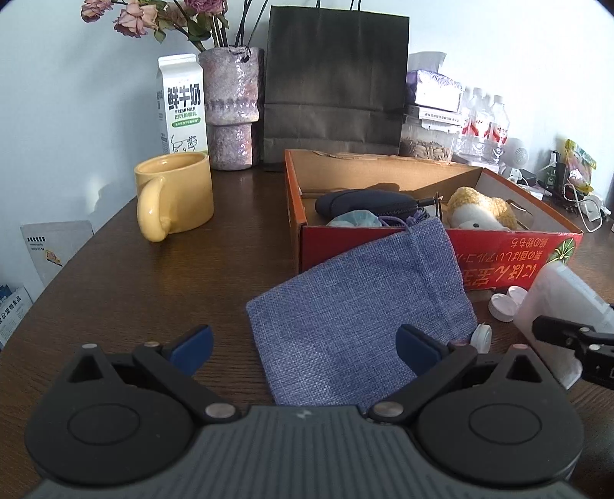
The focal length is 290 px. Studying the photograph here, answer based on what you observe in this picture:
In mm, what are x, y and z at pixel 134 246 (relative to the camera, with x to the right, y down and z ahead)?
(-195, -11, 286)

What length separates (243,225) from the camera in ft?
1.09

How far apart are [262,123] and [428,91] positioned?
12.51 inches

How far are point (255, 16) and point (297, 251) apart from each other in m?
0.55

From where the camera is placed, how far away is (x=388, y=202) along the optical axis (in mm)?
248

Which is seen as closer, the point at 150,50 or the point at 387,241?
the point at 387,241

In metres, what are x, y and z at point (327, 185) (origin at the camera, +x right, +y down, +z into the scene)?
(0.031, -0.099, 0.394)

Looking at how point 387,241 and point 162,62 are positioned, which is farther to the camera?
point 162,62

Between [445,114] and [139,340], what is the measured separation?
0.54 m

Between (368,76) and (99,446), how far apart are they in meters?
0.55

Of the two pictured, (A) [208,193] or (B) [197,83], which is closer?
(A) [208,193]

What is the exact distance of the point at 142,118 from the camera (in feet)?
1.78

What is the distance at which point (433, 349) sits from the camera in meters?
0.10

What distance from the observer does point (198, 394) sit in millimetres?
65

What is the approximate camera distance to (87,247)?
0.28 m

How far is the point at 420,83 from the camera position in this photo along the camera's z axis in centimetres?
40.6

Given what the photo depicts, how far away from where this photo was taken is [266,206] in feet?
1.24

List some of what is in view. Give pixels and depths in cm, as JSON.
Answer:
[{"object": "yellow mug", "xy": [177, 196], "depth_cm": 28.5}, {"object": "blue-purple drawstring pouch", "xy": [357, 319], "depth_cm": 16.6}, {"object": "dark zip case", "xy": [365, 202], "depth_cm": 25.5}, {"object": "red cardboard box", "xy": [510, 253], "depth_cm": 20.5}, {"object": "yellow-white plush toy", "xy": [480, 211], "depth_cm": 27.5}]
